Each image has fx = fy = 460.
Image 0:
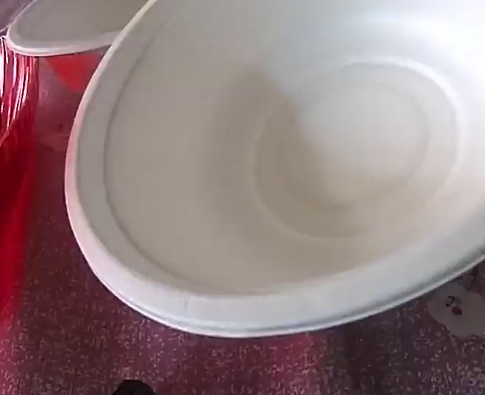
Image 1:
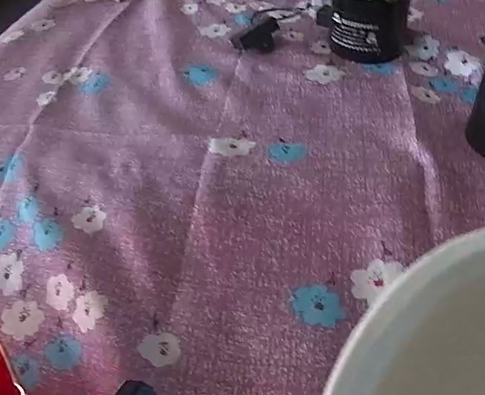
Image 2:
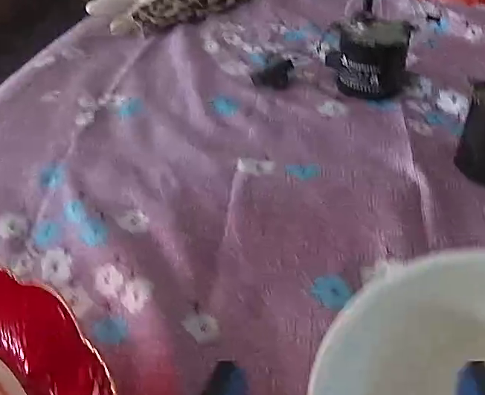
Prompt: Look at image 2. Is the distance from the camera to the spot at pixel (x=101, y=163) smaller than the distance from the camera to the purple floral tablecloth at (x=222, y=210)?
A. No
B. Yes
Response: A.

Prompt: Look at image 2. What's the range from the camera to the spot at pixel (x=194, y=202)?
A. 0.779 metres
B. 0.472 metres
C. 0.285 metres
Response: C.

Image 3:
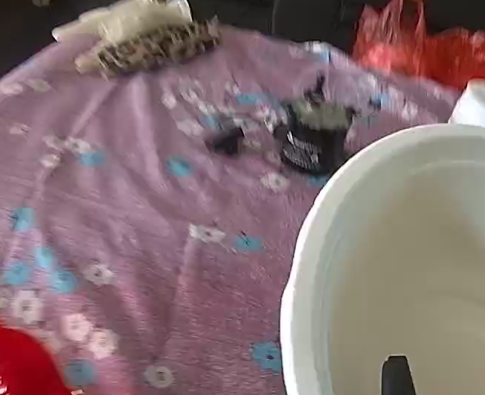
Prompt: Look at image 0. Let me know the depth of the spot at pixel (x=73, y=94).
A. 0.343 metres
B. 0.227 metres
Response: B.

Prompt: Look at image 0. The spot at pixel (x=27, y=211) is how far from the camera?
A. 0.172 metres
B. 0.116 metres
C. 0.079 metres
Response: A.

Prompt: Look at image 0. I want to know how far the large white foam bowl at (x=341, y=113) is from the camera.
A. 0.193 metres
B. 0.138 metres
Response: B.

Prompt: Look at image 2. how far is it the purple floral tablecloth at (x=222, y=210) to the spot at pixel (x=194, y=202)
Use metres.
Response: 0.019 metres

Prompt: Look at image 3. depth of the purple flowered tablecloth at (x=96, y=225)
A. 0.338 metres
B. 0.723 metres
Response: A.

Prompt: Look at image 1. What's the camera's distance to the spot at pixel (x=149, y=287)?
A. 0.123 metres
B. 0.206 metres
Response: B.

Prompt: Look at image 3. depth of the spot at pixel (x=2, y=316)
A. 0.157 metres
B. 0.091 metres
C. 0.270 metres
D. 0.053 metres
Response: C.

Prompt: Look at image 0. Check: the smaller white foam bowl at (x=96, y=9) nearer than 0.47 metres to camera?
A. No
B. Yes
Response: B.

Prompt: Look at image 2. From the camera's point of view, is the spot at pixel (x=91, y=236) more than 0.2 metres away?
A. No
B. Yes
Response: B.

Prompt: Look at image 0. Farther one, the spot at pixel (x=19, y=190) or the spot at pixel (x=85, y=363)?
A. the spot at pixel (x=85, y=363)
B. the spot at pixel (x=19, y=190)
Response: B.

